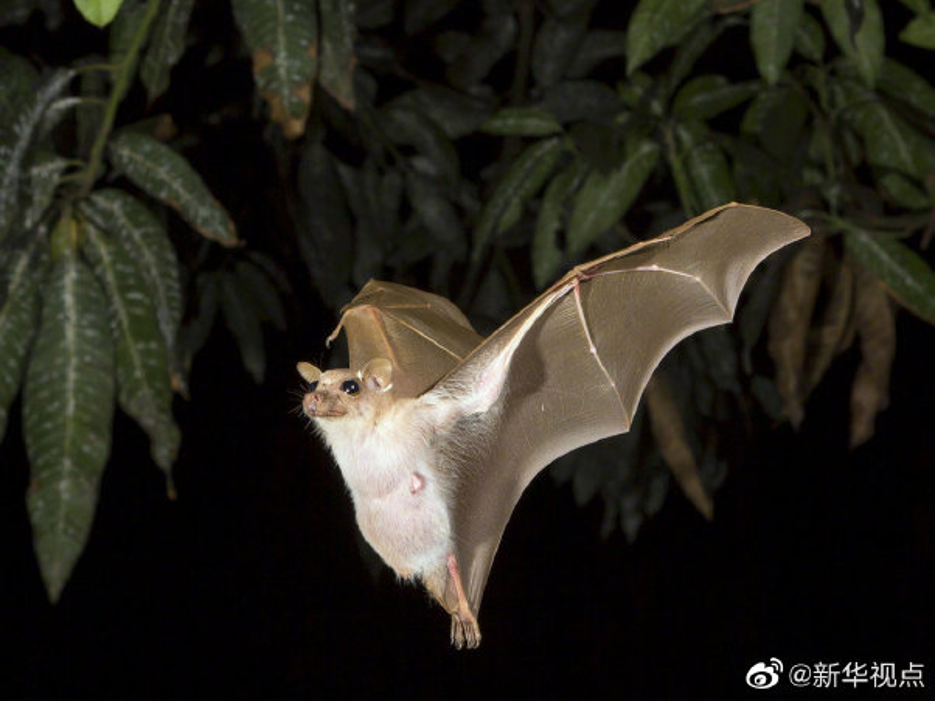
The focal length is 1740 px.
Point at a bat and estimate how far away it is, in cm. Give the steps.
Position in the image: (508, 390)
Edge pixels: (354, 502), (778, 213)
Apparent span = sqrt((778 - 354)**2 + (502 - 213)**2) = 513 px
Actual span ~ 16.4 cm
Distance from the camera = focal length * actual span / apparent span = 1740 * 16.4 / 513 = 55.6 cm
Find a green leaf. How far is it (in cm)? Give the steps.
Position in the image: (67, 415)
Edge pixels: (55, 599), (73, 251)
Apparent span = sqrt((73 - 55)**2 + (599 - 251)**2) = 348 px
Actual span ~ 19.2 cm
Distance from the camera = focal length * actual span / apparent span = 1740 * 19.2 / 348 = 96.0 cm
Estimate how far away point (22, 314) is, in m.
1.01
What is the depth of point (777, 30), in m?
1.24
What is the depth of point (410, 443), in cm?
52.5
